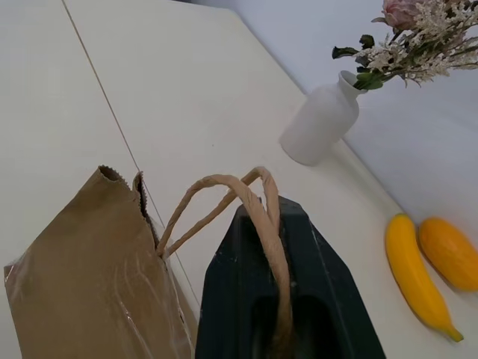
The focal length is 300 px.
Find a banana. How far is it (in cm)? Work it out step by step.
Position in the image: (423, 298)
Endpoints: (401, 289), (429, 277)
Size in the image = sqrt((429 - 401)^2 + (289 - 277)^2) = 30 px
True size: about 4.1 cm
Depth = focal length * true size / size in the image = 300 * 4.1 / 30 = 41.0 cm
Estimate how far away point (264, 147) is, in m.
0.481
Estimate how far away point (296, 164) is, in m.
0.493
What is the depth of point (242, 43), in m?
0.688
